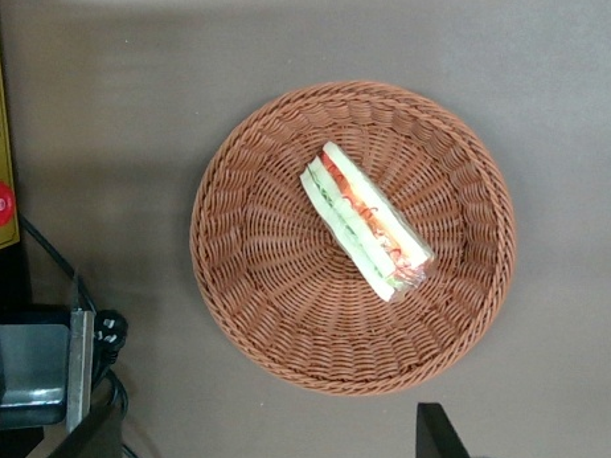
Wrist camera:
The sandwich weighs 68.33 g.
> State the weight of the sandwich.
The sandwich weighs 68.33 g.
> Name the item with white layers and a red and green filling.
It is a sandwich in clear wrapping.
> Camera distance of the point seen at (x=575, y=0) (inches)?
approximately 17.4 inches
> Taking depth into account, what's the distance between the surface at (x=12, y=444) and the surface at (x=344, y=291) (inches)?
approximately 14.6 inches
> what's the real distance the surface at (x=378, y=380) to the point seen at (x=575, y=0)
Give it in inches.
approximately 15.7 inches
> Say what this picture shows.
The picture shows a packaged sandwich in a round woven basket, seen from above on a grey surface.
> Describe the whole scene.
A wrapped sandwich lies in a round brown wicker basket on a plain grey surface. At the left edge are a yellow item with a red round part, black cables with a plug, and a metallic object. A dark shape pokes in at the bottom edge.
